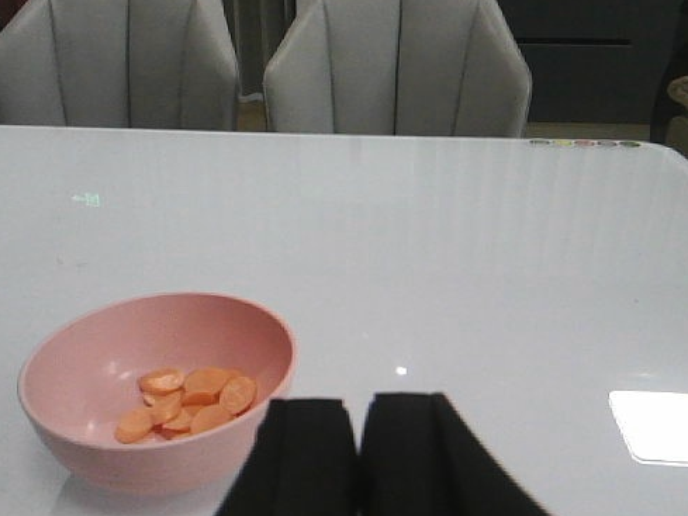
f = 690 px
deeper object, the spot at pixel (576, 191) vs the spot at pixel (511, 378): the spot at pixel (576, 191)
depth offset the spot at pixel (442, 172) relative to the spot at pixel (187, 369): 37.0 cm
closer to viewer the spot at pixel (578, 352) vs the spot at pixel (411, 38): the spot at pixel (578, 352)
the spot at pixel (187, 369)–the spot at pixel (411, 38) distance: 99.9 cm
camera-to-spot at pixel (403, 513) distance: 8.2 cm
